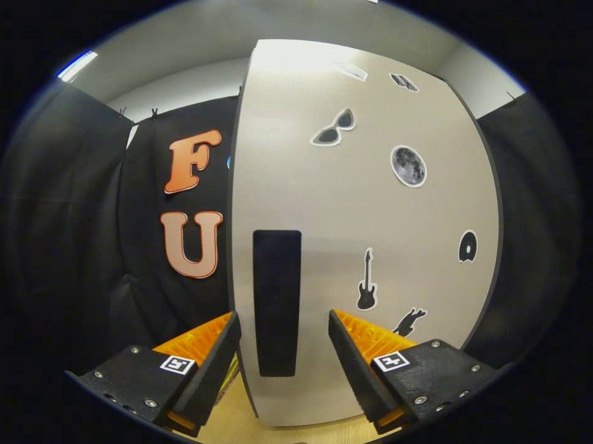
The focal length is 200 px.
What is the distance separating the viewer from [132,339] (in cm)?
54.7

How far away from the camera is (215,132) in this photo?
30.86 inches

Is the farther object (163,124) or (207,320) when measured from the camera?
(163,124)

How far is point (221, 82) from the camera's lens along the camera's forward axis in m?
0.875

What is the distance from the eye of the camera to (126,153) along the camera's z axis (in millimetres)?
759

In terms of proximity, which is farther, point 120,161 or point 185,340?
point 120,161

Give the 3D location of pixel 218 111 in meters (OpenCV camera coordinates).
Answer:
(-0.369, -0.634, 0.806)

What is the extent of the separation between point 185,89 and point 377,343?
5.020 ft

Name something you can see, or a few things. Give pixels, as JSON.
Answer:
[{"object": "shoe cabinet door", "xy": [378, 234]}, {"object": "stickers", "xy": [408, 165]}, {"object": "floor", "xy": [236, 413]}, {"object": "long dark handle", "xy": [277, 302]}, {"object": "wall", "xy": [70, 216]}]

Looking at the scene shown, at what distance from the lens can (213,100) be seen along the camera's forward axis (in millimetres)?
821

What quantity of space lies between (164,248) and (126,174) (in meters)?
0.520

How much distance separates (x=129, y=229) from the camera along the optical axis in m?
0.703

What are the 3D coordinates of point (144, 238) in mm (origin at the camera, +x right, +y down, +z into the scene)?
(-676, 77, 717)

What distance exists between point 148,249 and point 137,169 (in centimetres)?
46.8

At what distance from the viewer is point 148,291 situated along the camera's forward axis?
0.682 meters

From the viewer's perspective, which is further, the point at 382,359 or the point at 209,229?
the point at 209,229

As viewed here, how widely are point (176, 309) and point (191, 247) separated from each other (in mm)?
336

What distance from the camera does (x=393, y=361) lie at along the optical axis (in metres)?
0.064
